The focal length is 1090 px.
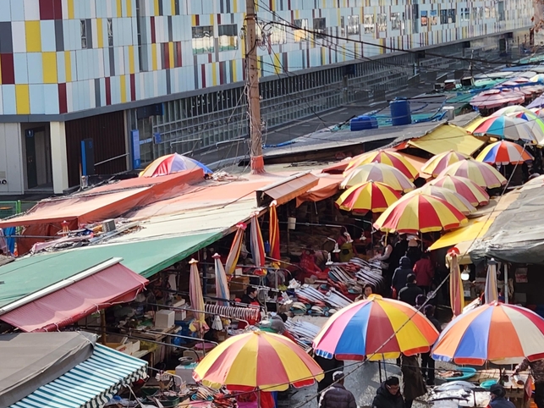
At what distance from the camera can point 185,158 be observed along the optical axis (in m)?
27.2

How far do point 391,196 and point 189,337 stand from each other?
8834mm

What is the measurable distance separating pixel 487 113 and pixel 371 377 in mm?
28409

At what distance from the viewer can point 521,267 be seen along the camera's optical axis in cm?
1705

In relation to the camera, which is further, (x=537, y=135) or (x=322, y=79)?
(x=322, y=79)

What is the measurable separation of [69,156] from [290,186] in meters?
20.5

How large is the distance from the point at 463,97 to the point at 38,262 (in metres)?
36.0

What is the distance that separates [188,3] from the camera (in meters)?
46.2

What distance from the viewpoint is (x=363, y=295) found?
1870cm

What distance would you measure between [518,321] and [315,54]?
50593mm

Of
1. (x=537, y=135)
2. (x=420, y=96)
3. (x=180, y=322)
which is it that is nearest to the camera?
(x=180, y=322)

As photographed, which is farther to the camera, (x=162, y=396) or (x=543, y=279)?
(x=543, y=279)

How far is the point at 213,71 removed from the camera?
49.4m

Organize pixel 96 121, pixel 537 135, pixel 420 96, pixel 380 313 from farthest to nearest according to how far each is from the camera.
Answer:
pixel 420 96
pixel 96 121
pixel 537 135
pixel 380 313

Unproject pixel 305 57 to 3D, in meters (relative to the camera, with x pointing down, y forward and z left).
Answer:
(-8.10, 60.14, -1.87)

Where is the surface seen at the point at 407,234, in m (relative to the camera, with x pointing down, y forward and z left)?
(0.58, 20.72, -2.59)

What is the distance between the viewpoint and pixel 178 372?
45.0 feet

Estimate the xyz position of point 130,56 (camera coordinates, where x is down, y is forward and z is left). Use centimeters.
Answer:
(-574, 4244, 549)

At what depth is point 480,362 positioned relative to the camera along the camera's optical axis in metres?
11.8

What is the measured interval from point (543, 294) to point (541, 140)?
15.5 meters

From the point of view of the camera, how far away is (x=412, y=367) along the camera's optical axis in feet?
44.7

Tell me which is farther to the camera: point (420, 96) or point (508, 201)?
point (420, 96)

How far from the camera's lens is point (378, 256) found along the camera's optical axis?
73.2 feet
